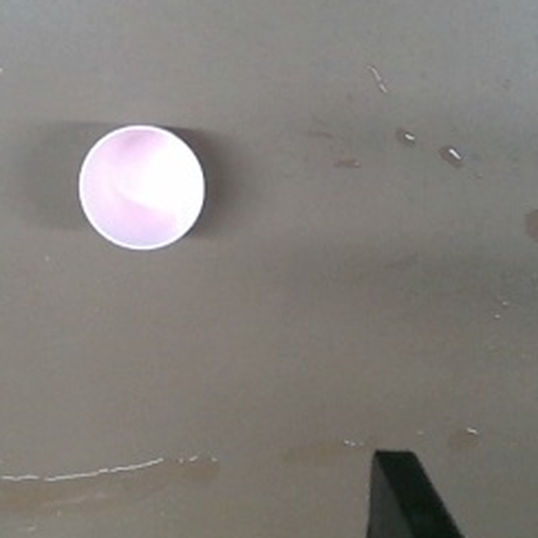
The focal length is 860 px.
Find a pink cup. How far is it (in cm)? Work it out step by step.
Pixel: (140, 177)
Opposite edges: (80, 187), (203, 187)
Size in pixels = 203 − 80 = 123 px
Real size ≈ 8.0 cm
Depth = focal length × real size / size in pixels = 860 × 8.0 / 123 = 55.9 cm
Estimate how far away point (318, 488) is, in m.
0.648
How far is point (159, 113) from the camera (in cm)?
59.8
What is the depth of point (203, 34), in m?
0.587
